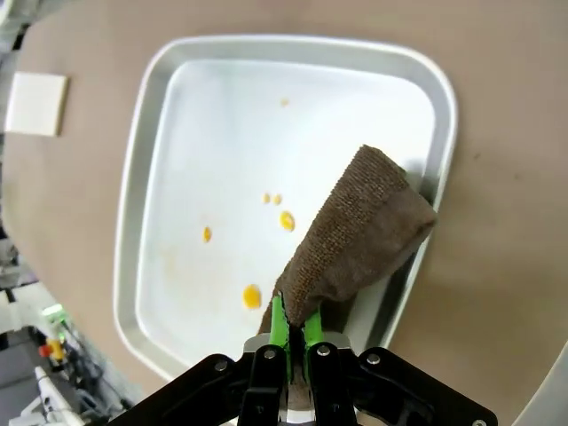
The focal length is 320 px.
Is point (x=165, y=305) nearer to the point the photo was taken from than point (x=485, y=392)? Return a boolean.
false
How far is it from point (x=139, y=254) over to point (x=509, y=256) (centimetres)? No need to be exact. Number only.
36
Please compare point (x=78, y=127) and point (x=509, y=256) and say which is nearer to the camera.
point (x=509, y=256)
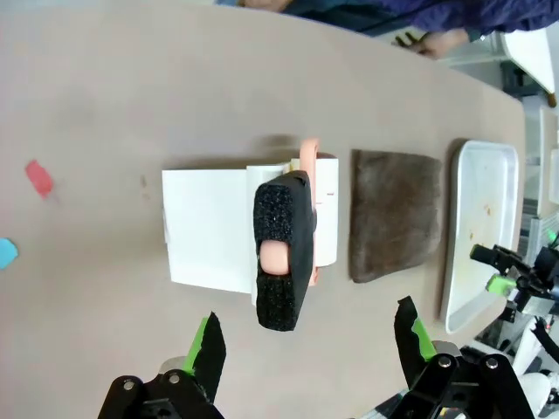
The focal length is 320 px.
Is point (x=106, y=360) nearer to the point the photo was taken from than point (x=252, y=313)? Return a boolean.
true
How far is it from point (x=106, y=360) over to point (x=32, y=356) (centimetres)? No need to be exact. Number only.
8
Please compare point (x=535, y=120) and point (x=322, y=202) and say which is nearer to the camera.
point (x=322, y=202)
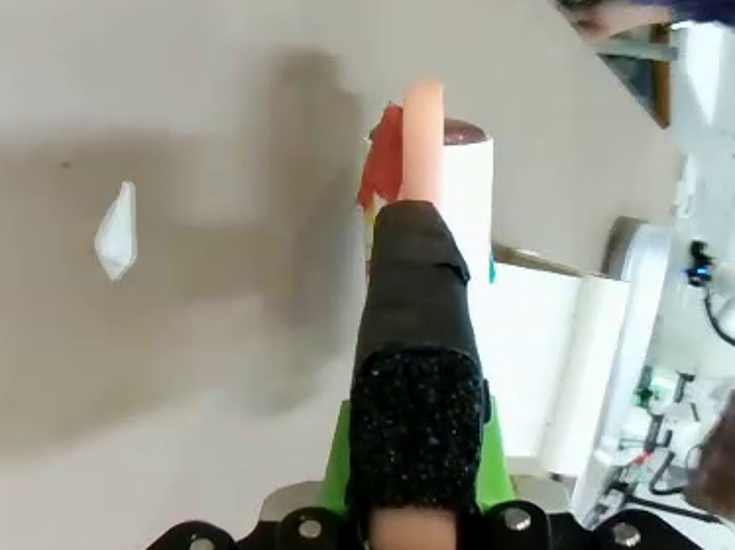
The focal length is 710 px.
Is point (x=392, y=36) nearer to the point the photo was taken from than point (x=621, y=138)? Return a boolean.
true
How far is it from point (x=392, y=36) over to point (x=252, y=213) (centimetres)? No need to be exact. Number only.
10
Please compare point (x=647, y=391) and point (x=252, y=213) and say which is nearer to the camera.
point (x=252, y=213)
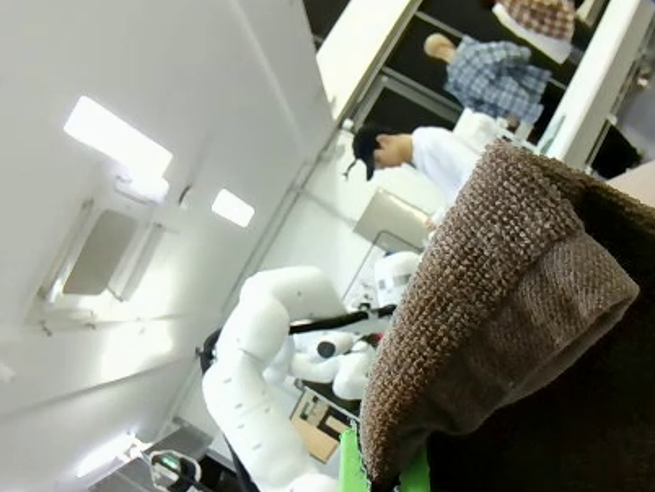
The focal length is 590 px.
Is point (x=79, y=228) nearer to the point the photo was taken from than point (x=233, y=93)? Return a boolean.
true
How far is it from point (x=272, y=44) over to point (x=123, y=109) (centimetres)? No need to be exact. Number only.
151
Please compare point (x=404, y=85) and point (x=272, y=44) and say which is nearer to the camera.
point (x=272, y=44)
